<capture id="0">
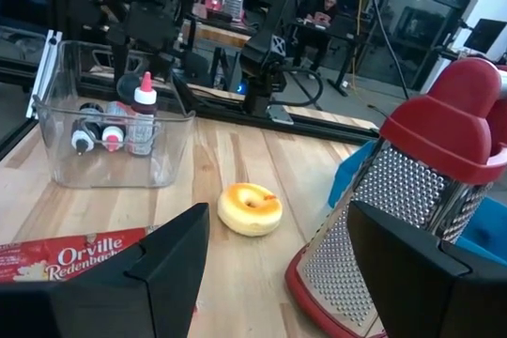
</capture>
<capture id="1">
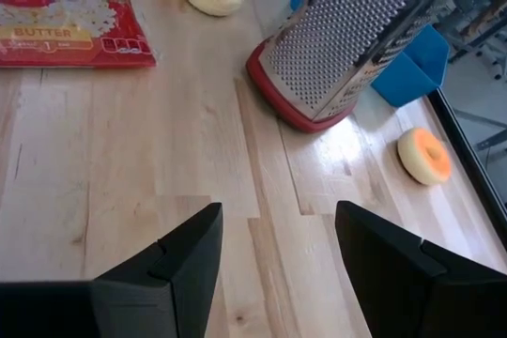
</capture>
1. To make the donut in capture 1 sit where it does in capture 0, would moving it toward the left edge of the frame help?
yes
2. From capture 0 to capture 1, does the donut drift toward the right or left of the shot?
right
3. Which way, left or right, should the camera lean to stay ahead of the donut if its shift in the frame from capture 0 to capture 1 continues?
right
